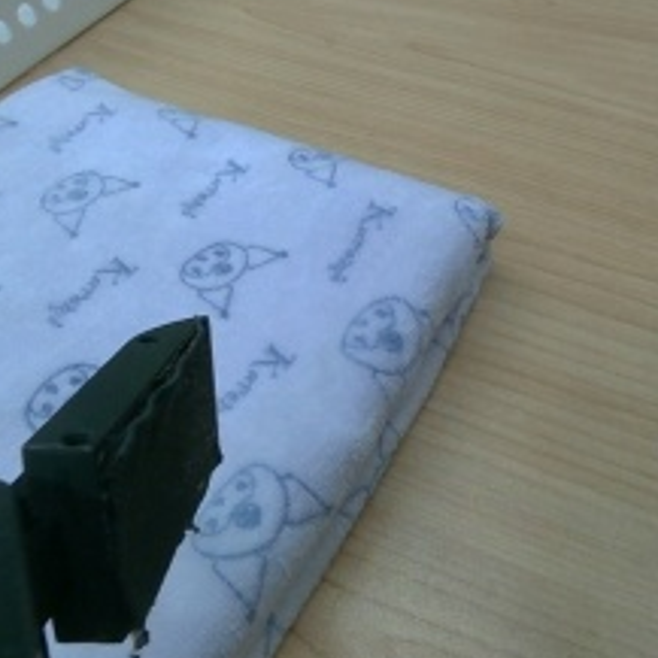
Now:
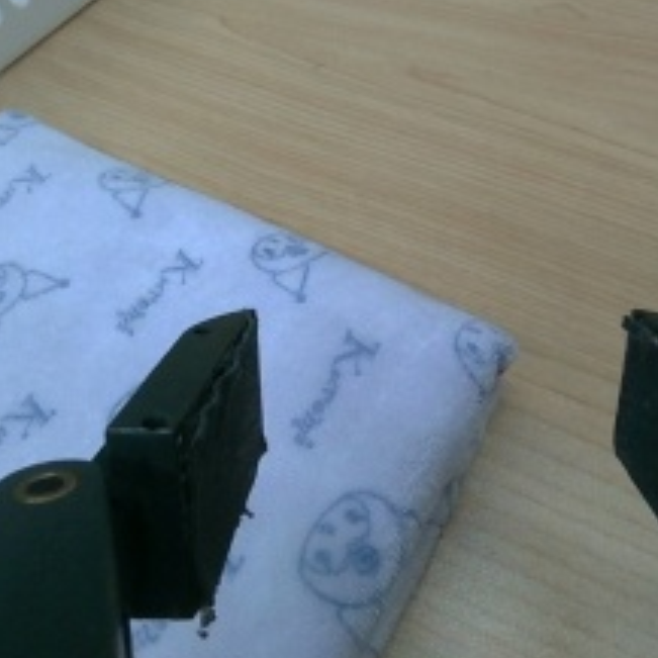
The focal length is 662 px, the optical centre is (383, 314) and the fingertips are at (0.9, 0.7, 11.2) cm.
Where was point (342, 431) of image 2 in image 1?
[369, 265]
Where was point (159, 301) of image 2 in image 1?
[215, 194]
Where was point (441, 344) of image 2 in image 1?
[444, 205]
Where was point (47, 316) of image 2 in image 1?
[123, 206]
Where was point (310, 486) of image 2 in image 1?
[344, 306]
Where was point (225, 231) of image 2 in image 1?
[266, 145]
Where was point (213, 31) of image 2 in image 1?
[238, 18]
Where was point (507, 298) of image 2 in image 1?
[495, 201]
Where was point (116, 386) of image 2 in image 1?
[184, 252]
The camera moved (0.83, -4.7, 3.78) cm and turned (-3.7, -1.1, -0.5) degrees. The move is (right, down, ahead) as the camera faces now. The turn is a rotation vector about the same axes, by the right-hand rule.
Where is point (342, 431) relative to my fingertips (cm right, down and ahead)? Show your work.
Same point in image 1: (369, 265)
Lens distortion: small
With the camera's turn undone = (369, 265) rotated by (3.7, 1.1, 0.5) degrees = (382, 222)
Shift in y = 222 - 431 = -209 px
Pixels from centre = 222 - 314 = -92 px
Depth = (focal length * move down - pixels from centre * move ahead) / shift = (662 * (-4.7) - (-92) * 3.78) / (-209) = (-3111.4 - (-347.76)) / (-209) = -2763.64 / (-209) = 13.2 cm
Right of the camera = (x - centre x) * depth / focal length = (342 - 383) * 13.2 / 662 = -0.8 cm
Down from the camera = (y - centre y) * depth / focal length = (431 - 314) * 13.2 / 662 = 2.3 cm
Offset = (right, down, depth) - fingertips = (-0.8, 2.3, 13.2) - (0.9, 0.7, 11.2) = (-1.7, 1.6, 2.0) cm
If I closed now, would that point be between the fingertips? no
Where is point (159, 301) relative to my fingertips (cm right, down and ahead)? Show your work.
Same point in image 1: (215, 194)
Lens distortion: small
With the camera's turn undone = (215, 194) rotated by (3.7, 1.1, 0.5) degrees = (227, 149)
Shift in y = 149 - 301 = -152 px
Pixels from centre = 149 - 314 = -165 px
Depth = (focal length * move down - pixels from centre * move ahead) / shift = (662 * (-4.7) - (-165) * 3.78) / (-152) = (-3111.4 - (-623.7)) / (-152) = -2487.7 / (-152) = 16.4 cm
Right of the camera = (x - centre x) * depth / focal length = (159 - 383) * 16.4 / 662 = -5.5 cm
Down from the camera = (y - centre y) * depth / focal length = (301 - 314) * 16.4 / 662 = -0.3 cm
Offset = (right, down, depth) - fingertips = (-5.5, -0.3, 16.4) - (0.9, 0.7, 11.2) = (-6.4, -1.0, 5.2) cm
If I closed now, would that point be between the fingertips? no
